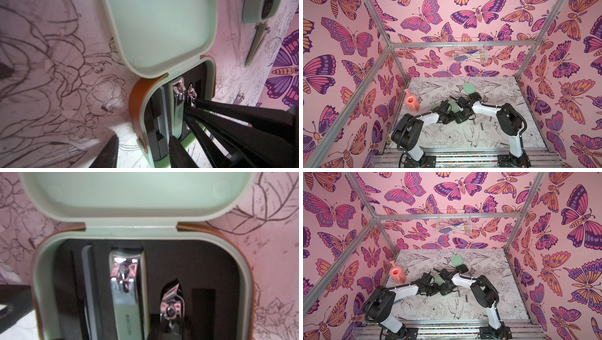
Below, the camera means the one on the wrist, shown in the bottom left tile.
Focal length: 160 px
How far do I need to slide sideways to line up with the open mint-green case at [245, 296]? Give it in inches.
right by 1.3 inches

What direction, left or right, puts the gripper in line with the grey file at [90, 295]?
left

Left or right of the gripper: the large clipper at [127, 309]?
left

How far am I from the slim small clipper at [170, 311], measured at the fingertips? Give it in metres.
approx. 0.020 metres

